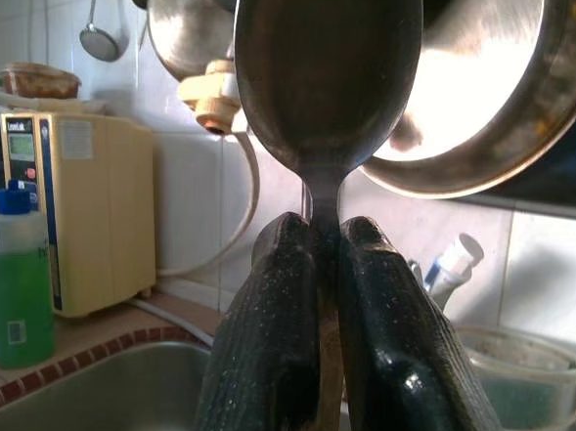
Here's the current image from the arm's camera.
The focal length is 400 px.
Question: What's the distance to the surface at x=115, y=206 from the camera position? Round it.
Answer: approx. 22 in

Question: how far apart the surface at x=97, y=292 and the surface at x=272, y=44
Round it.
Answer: approx. 21 in

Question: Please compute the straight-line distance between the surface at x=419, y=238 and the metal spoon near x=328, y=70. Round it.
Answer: approx. 15 in

